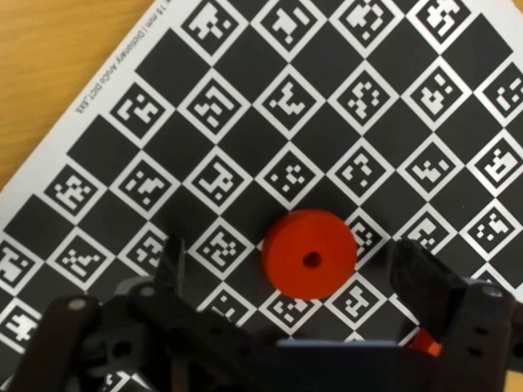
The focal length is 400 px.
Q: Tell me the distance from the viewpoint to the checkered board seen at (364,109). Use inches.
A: Approx. 6.0in.
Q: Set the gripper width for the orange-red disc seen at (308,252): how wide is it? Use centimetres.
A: Approx. 3.7cm.
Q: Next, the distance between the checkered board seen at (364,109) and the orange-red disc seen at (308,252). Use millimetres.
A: Approx. 59mm.
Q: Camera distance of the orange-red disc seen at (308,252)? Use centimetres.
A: Approx. 15.9cm.
